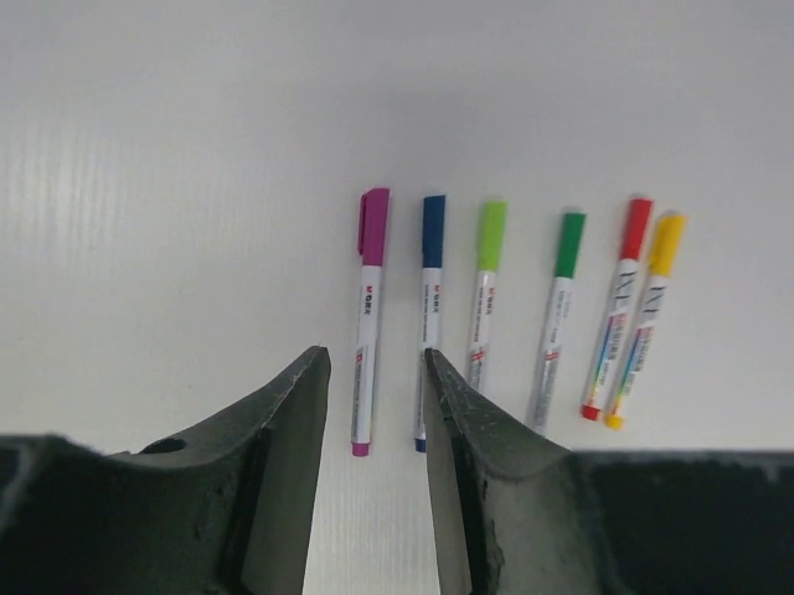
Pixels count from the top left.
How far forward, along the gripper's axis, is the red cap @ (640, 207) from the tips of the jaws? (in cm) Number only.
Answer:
15.9
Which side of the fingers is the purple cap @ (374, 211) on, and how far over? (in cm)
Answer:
left: 1.4
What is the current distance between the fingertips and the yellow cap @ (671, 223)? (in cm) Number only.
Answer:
24.8
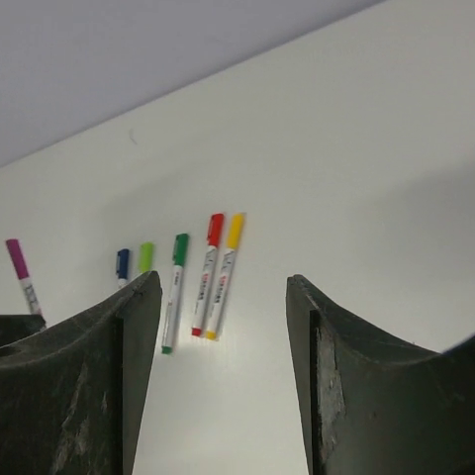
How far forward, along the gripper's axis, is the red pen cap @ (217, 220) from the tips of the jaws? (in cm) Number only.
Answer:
22.1
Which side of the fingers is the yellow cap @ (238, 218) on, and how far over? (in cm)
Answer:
right: 0.2
